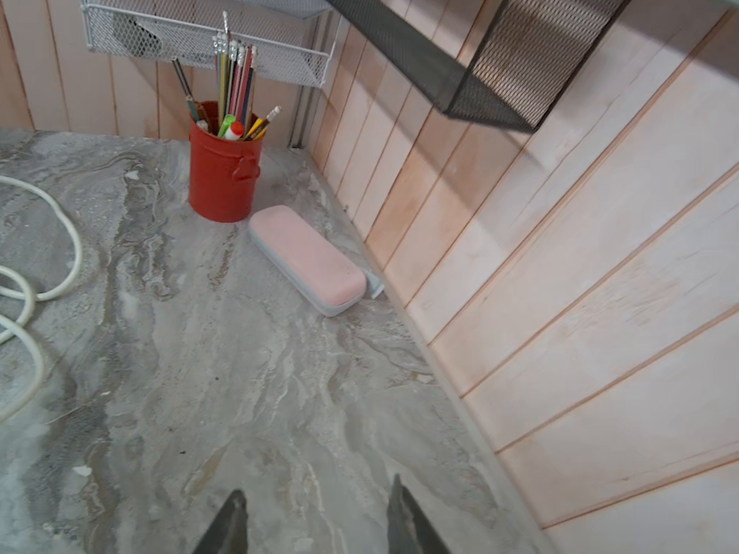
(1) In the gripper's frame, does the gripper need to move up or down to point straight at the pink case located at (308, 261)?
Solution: Down.
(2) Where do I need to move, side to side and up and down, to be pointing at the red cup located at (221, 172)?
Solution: Left 132 mm, up 25 mm.
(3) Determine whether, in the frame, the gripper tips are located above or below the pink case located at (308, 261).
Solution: Below.
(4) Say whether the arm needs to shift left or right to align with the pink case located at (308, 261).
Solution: Left.
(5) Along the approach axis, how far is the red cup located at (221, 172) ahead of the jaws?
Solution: 413 mm.
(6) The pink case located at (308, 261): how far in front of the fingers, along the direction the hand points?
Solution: 363 mm.
